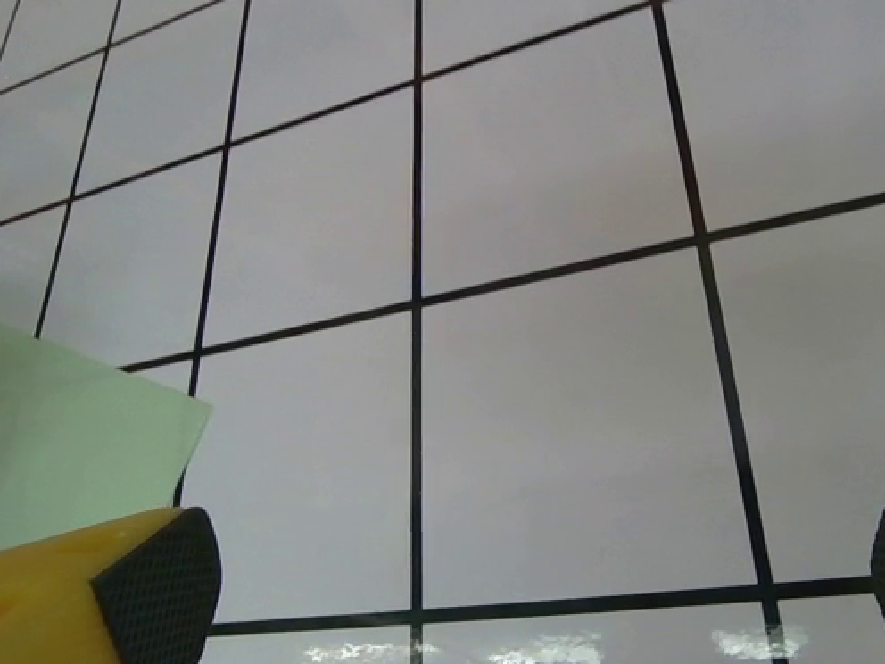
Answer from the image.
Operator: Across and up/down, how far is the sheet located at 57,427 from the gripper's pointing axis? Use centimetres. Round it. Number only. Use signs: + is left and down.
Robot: [20, 11]
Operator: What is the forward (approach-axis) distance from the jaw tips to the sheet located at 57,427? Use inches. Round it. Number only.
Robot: 7
